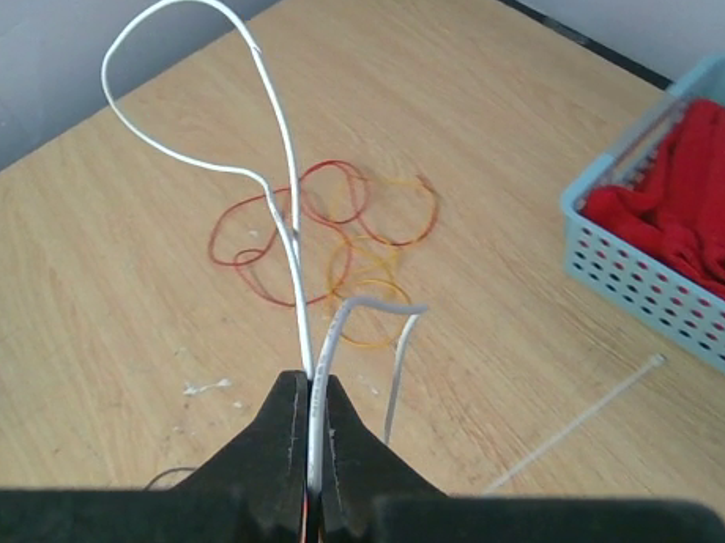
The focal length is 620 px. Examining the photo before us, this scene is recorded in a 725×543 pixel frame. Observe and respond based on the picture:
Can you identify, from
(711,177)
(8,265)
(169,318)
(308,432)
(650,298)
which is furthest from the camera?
(8,265)

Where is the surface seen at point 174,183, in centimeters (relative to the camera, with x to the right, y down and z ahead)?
(-19.5, -9.1, 63.7)

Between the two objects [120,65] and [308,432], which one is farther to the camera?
[120,65]

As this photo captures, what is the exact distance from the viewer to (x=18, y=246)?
61.8 cm

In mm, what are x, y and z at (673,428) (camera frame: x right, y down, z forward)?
(216, 110, 432)

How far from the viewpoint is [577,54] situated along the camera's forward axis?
2.146 feet

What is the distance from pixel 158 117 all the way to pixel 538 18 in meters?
0.44

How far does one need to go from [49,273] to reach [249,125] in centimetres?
25.6

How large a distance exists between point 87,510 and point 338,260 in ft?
1.71

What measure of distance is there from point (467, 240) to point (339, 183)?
139 mm

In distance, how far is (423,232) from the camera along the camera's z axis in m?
0.56

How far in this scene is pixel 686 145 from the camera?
0.50 metres

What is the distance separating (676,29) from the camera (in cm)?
60.9

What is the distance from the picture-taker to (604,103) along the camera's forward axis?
61.1cm

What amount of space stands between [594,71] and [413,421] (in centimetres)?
40.5

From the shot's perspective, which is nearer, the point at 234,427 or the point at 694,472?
the point at 694,472

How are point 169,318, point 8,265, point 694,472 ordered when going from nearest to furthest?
point 694,472 → point 169,318 → point 8,265

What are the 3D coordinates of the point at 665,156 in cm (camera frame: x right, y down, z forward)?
(23.9, -9.0, 50.7)

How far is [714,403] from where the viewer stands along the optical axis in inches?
17.25

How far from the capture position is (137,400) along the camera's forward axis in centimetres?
50.0

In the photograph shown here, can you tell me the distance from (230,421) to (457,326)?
196 mm

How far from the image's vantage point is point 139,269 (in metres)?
0.58

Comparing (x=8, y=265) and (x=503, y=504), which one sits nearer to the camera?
(x=503, y=504)
